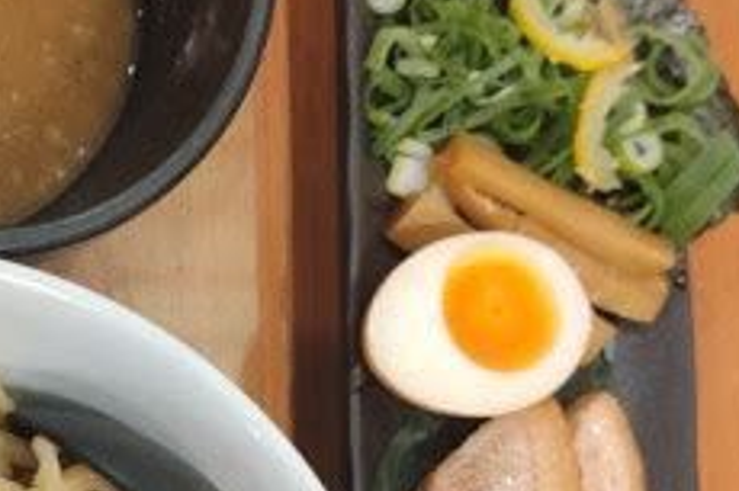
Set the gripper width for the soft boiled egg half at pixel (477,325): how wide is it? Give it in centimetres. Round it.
4 centimeters
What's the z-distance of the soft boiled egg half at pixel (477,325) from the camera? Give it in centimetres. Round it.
65 centimeters
